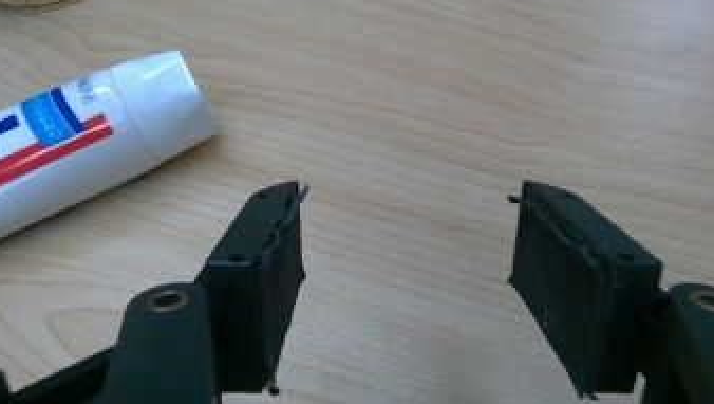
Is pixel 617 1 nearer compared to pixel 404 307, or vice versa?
pixel 404 307

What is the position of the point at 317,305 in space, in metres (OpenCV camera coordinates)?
(-0.013, 0.034, 0.153)

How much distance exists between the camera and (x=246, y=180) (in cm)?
18.3

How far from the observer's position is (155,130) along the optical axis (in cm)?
16.3

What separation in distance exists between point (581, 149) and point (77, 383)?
187 mm

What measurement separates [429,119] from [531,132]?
4.4 cm

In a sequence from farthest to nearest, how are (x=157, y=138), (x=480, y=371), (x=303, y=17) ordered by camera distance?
(x=303, y=17), (x=157, y=138), (x=480, y=371)

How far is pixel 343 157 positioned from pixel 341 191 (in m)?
0.017

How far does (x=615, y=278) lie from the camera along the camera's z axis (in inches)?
2.66

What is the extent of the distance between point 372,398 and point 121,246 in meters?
0.103

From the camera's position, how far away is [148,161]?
6.69 inches

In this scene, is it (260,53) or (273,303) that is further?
(260,53)

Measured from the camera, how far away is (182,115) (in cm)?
16.6

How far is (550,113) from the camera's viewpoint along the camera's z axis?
20.0 cm

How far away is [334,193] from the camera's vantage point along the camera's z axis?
17.9 cm

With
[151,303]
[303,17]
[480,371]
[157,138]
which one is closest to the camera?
[151,303]

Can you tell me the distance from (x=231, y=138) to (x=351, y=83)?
61 millimetres

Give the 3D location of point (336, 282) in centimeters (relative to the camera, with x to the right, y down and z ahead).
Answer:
(-0.7, 2.7, 15.7)

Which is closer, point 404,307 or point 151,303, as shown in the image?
point 151,303

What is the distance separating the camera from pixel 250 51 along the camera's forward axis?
22.9 cm

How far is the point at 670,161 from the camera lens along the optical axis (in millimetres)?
183

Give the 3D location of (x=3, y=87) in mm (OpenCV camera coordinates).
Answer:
(-166, -54, 218)
